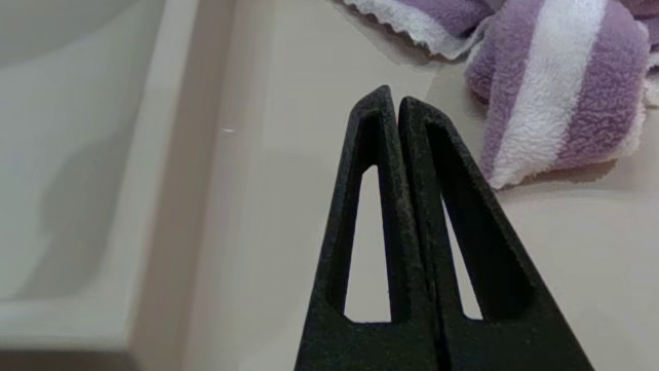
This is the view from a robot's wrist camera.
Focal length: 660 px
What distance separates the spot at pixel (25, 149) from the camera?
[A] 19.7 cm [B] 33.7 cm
B
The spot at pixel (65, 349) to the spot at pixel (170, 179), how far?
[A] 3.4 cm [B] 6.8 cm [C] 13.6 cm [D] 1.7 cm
B
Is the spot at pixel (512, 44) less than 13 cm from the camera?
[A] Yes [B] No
B
